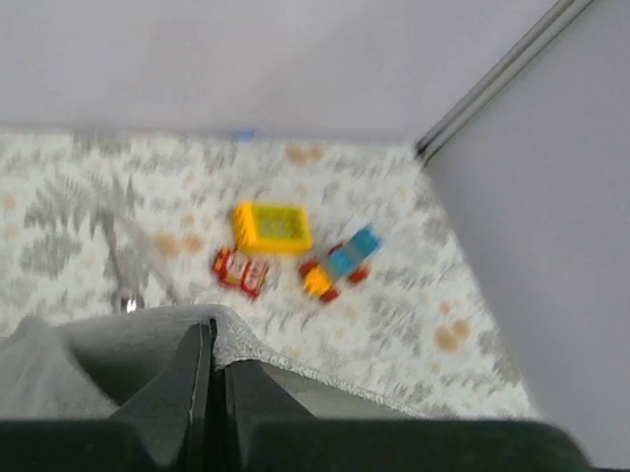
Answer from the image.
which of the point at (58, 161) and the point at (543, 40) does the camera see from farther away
Farther: the point at (543, 40)

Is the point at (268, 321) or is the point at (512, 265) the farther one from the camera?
It would be the point at (512, 265).

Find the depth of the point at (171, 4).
Close to 616 millimeters.

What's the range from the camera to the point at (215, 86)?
The point at (215, 86) sits about 759 millimeters away.

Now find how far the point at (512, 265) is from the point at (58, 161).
Somewhere around 712 millimeters.

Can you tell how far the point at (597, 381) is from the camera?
The camera is 870 millimeters from the point at (597, 381).

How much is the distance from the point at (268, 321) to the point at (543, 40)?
Straight line: 579 millimeters.

